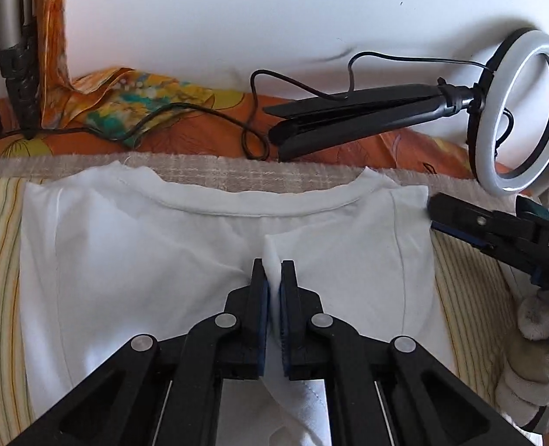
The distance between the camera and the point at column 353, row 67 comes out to 194 mm.
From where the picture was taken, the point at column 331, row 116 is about 180 mm away.
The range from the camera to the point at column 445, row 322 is 144 mm.
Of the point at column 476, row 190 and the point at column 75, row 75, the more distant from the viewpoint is the point at column 476, row 190.
